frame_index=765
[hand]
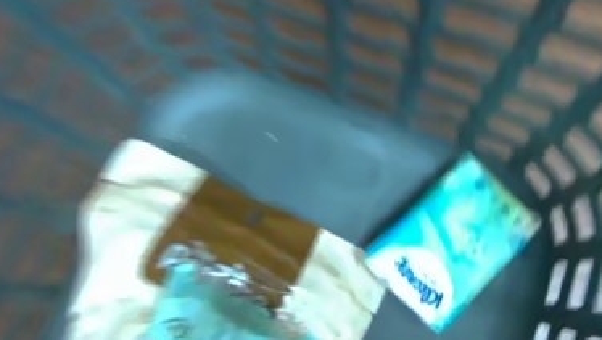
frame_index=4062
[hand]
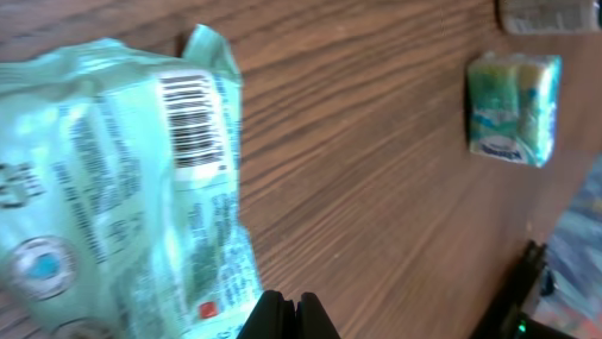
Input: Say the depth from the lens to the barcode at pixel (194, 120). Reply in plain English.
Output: I'd estimate 0.103 meters.
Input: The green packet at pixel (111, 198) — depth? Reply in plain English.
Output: About 0.087 meters.
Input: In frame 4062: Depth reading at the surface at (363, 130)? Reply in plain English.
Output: I'd estimate 0.202 meters.
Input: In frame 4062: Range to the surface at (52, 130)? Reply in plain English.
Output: Depth: 0.078 meters.
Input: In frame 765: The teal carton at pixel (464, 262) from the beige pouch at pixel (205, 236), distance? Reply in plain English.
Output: approx 0.126 meters
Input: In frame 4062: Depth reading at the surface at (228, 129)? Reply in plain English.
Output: Close to 0.115 meters.
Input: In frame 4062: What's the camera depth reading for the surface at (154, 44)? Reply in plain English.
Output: About 0.115 meters from the camera.
